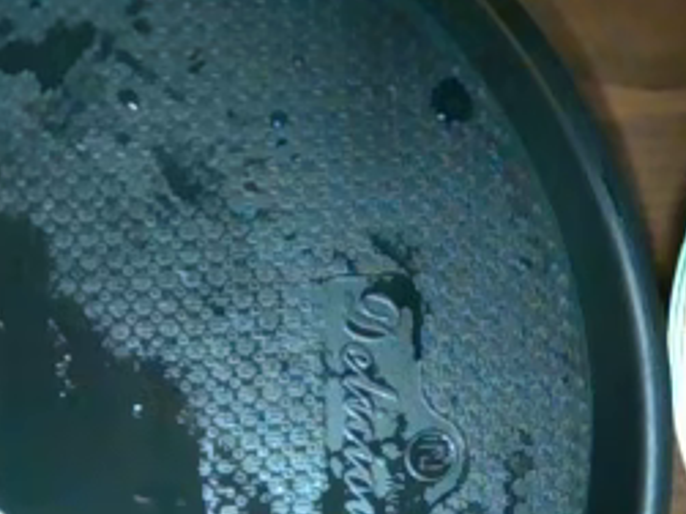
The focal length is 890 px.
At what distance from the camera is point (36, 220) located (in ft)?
0.805

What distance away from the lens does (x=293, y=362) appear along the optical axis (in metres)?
0.249

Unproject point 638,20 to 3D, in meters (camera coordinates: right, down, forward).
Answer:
(0.086, -0.068, 0.249)

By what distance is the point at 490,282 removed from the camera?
0.249 meters

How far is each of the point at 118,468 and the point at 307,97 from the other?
115 millimetres

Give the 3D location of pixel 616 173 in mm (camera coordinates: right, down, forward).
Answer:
(74, -23, 236)

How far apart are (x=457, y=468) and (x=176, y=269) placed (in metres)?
0.096

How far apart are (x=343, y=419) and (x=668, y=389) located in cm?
9.0

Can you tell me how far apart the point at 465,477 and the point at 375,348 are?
1.75 inches

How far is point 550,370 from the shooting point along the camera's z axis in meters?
0.251

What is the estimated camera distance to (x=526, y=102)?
0.239 meters

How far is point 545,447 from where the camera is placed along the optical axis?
0.252 meters

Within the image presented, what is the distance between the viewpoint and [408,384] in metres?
0.250

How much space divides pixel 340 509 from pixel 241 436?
34 millimetres

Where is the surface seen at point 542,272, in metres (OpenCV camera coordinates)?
(0.057, 0.004, 0.249)

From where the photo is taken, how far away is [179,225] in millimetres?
247

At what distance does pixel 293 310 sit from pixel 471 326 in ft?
0.164

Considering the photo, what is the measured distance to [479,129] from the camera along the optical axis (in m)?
0.246
